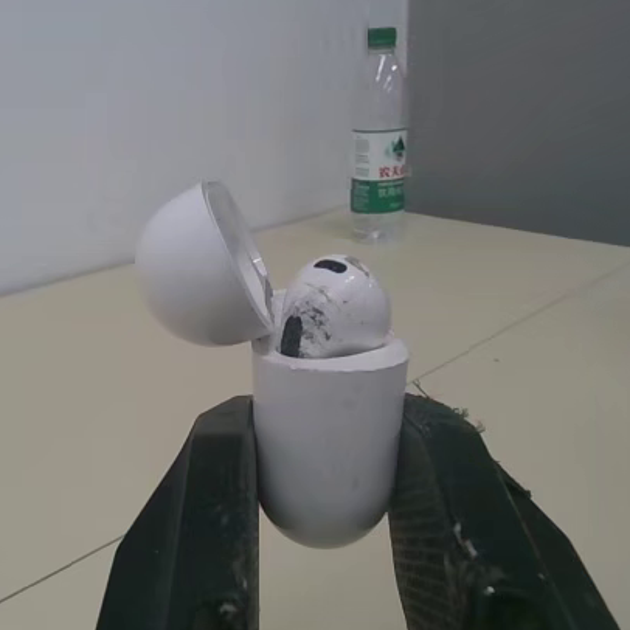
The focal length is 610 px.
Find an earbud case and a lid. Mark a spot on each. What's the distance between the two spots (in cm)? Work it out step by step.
Earbud case: at (329, 443), depth ≈ 7.6 cm
Lid: at (196, 264), depth ≈ 7.2 cm
Difference across the image ≈ 2.7 cm
Depth difference = 7.6 - 7.2 = 0.4 cm
Total distance = √(difference across the image² + depth difference²) = √(2.7² + 0.4²) = 2.7 cm
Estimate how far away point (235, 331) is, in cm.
7.6
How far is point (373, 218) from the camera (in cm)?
73.9
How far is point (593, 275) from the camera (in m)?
0.61
